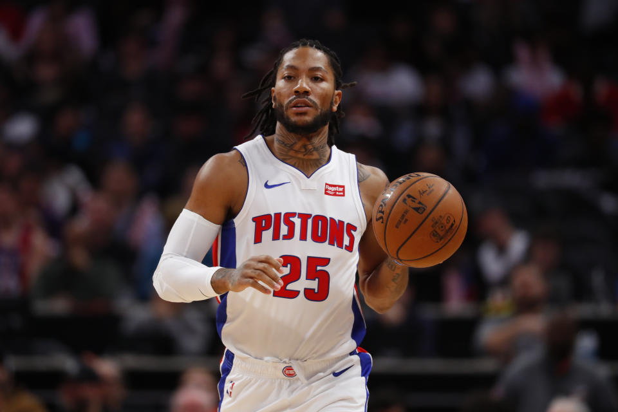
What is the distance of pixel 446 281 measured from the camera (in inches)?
723

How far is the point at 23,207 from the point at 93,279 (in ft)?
9.76

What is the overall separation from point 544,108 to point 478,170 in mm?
1587

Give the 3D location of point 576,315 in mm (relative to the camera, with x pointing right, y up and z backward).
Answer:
(2344, -956, -15805)

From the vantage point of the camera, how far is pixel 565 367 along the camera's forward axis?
1417cm

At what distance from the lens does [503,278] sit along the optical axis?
58.1 feet

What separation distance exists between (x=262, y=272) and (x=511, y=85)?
16600 mm

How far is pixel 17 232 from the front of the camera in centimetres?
1978

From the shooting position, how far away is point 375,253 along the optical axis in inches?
378

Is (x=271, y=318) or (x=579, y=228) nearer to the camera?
(x=271, y=318)

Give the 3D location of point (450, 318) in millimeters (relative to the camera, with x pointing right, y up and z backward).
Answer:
(1292, -1027, -16484)

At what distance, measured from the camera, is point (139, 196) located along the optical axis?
2191 centimetres

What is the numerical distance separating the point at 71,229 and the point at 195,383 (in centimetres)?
475

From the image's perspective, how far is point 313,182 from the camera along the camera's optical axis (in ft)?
29.9

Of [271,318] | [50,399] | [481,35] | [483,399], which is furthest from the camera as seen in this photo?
[481,35]

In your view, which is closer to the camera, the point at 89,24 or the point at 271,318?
the point at 271,318

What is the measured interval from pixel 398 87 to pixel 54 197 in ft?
15.9

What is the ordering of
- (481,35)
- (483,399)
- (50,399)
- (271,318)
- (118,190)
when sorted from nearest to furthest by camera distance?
1. (271,318)
2. (483,399)
3. (50,399)
4. (118,190)
5. (481,35)

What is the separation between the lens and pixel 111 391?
564 inches

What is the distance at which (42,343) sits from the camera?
674 inches

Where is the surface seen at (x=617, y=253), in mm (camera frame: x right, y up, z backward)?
(3275, -510, -19172)

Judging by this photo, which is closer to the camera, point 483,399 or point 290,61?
point 290,61

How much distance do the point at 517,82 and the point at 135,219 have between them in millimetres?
5905
